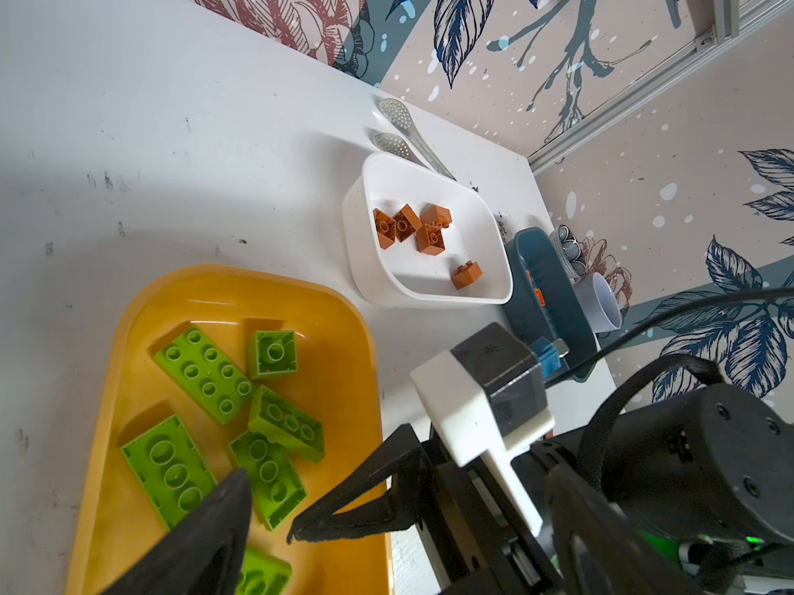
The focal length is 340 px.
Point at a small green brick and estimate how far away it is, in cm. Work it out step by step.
Location: (277, 418)
Edge pixels: (278, 444), (298, 408)
Span in pixels = √((298 − 278)² + (444 − 408)²) = 41 px
True span ≈ 3.2 cm
Depth = focal length × true span / span in pixels = 340 × 3.2 / 41 = 26.5 cm
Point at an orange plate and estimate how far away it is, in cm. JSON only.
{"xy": [237, 302], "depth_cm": 25.1}
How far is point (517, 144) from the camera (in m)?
0.850
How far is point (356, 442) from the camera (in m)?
0.260
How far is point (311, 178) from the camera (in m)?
0.378
